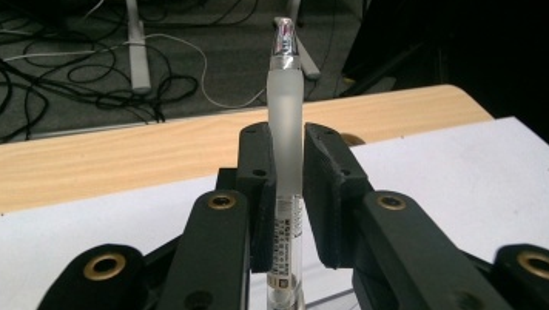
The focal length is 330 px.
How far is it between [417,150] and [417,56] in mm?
972

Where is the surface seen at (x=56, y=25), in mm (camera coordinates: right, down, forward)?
(-934, -555, 1373)

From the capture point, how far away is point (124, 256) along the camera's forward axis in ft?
0.201

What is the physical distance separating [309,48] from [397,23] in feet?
1.778

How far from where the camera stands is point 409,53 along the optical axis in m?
1.210

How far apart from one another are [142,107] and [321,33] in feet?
3.300

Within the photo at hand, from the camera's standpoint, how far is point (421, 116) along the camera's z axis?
451mm

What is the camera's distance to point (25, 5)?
1.349 m

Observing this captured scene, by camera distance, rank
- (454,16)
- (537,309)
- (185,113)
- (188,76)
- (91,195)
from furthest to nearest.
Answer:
(188,76) → (185,113) → (454,16) → (91,195) → (537,309)

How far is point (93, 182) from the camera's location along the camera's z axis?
1.026 feet

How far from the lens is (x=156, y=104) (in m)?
1.267

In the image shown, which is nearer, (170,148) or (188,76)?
(170,148)

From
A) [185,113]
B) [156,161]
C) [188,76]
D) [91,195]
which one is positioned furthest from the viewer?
[188,76]

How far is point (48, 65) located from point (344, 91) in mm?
1230

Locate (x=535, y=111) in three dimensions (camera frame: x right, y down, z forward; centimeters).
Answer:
(64.5, -10.7, 84.2)

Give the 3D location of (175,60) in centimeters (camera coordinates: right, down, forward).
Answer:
(-43.5, -41.1, 143.4)

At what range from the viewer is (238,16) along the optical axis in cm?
176.0

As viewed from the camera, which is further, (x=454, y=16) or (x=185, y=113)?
(x=185, y=113)

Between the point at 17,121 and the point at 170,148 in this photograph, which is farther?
the point at 17,121

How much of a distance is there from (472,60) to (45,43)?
1649 mm

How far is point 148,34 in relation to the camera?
152.3cm

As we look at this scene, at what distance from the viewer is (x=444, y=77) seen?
1140mm

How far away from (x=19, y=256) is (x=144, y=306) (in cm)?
24.9
